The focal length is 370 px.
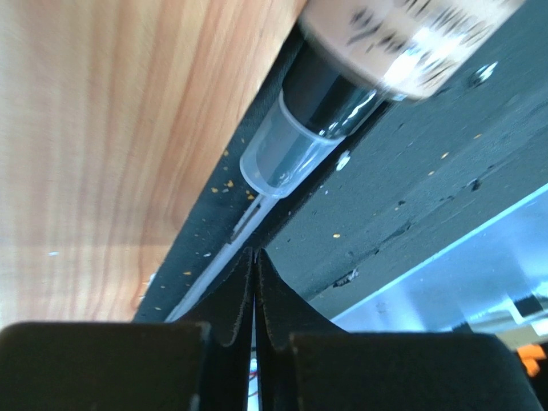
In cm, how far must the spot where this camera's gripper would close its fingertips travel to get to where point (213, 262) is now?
5.2

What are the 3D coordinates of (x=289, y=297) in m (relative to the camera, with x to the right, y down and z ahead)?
(0.004, 0.024, 0.095)

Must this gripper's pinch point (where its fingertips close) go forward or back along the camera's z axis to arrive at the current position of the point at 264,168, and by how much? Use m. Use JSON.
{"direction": "back", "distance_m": 0.045}

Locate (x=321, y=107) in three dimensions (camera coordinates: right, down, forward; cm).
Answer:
(1.1, -2.2, 8.5)

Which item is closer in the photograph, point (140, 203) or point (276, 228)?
point (140, 203)

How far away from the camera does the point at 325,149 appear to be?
3.83 inches

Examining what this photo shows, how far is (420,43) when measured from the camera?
6.5cm

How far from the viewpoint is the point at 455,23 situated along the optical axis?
0.206ft

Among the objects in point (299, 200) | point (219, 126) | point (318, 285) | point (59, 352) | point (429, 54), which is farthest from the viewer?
point (318, 285)

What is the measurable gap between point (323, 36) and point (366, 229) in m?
0.104

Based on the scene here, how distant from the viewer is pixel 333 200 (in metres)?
0.134

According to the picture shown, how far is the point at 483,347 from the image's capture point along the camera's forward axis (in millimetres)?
34

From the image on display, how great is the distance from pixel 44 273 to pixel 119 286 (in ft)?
0.102

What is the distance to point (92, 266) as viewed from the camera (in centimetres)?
13.0

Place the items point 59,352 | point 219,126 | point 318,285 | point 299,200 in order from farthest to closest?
point 318,285, point 299,200, point 219,126, point 59,352

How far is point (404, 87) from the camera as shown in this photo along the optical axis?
0.237ft

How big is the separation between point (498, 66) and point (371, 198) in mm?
57

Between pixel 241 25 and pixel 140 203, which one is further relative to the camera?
pixel 140 203

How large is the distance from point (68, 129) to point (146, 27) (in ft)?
0.096

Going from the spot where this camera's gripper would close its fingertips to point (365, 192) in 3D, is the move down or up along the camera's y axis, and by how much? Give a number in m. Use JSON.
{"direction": "up", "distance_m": 0.025}

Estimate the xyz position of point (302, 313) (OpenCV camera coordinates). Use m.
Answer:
(0.006, 0.025, 0.084)

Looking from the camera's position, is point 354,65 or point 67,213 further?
point 67,213

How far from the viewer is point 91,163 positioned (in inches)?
3.47

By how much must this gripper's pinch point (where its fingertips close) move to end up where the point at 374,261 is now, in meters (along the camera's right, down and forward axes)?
(0.060, 0.009, 0.046)

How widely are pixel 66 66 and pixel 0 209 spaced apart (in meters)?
0.049

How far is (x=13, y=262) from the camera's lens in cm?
11.3

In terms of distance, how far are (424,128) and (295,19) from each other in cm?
5.9
